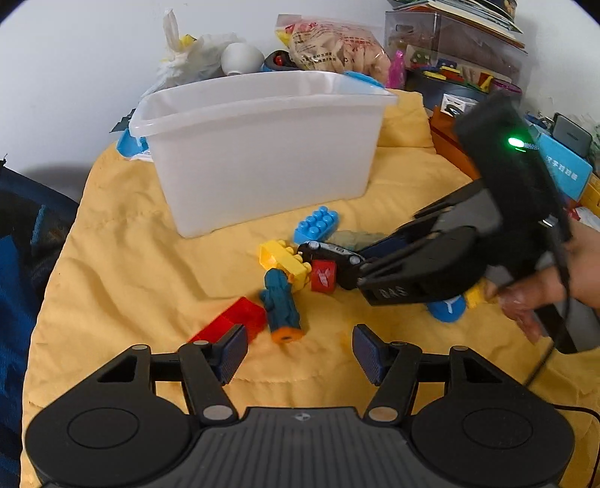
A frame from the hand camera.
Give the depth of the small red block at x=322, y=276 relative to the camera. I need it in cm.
24 cm

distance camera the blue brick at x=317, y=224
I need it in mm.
268 mm

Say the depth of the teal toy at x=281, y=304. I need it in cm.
22 cm

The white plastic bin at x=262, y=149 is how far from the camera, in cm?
25 cm

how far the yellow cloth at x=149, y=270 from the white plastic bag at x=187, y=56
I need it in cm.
44 cm

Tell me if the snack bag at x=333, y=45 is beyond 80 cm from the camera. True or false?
false

